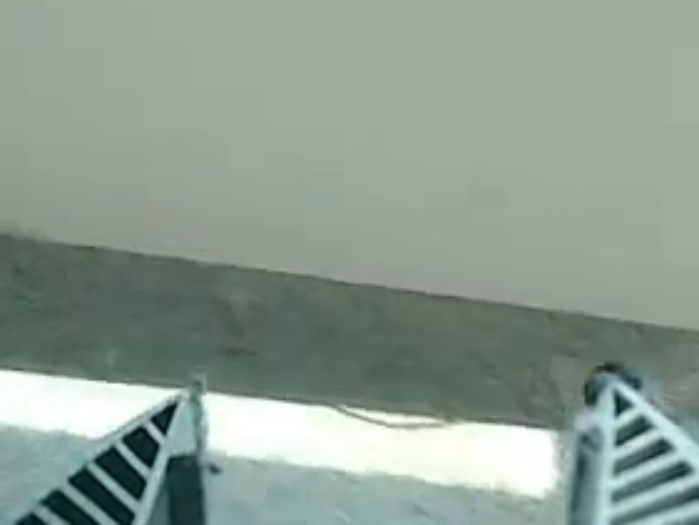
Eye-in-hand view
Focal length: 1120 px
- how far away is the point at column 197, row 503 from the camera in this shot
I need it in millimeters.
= 123
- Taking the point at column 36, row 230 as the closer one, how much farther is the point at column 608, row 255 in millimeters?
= 76
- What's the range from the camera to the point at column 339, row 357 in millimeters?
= 469
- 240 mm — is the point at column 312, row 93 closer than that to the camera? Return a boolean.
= False
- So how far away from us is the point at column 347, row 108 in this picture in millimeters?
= 486
